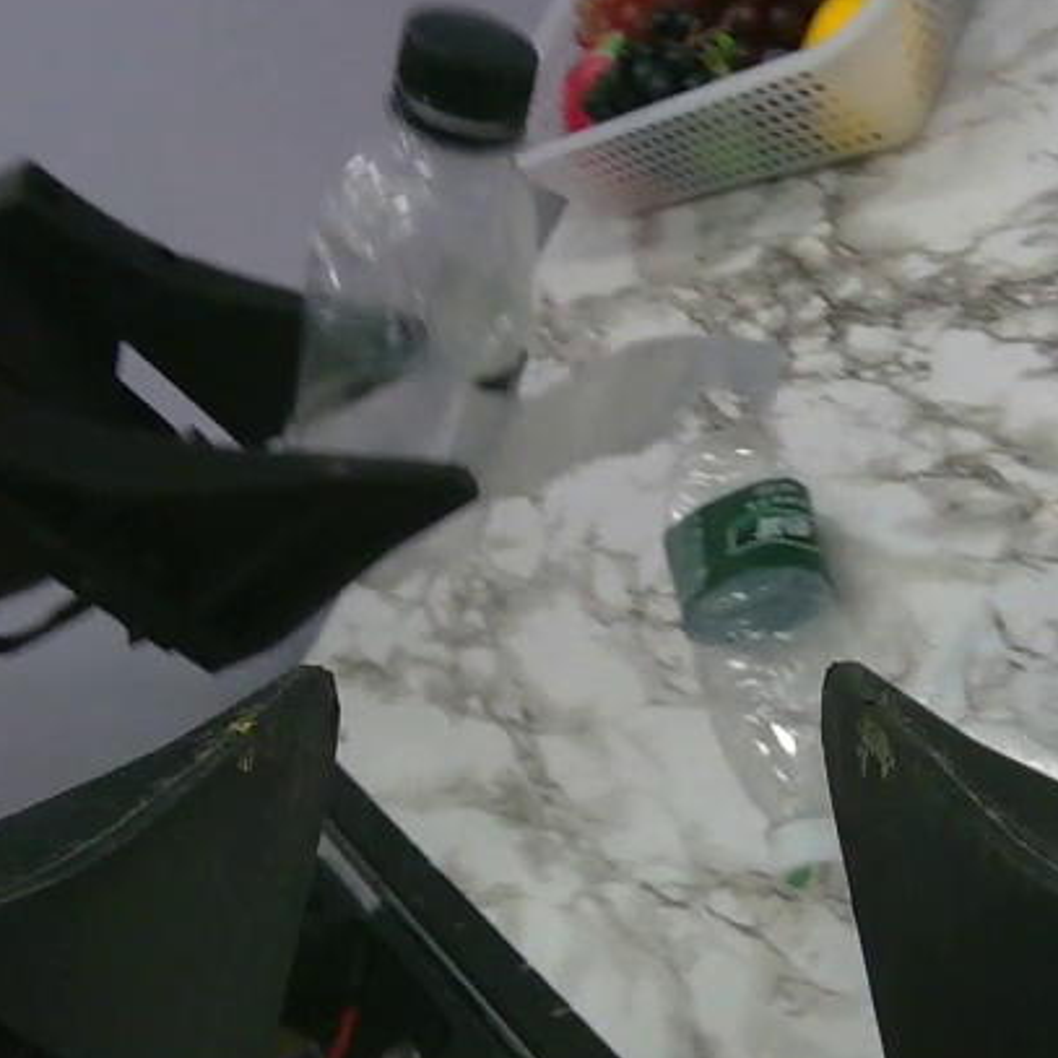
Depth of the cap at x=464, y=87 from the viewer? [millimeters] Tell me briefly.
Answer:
211 millimetres or so.
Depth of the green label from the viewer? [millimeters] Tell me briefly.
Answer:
468 millimetres or so.
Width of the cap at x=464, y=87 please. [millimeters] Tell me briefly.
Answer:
28 millimetres wide.
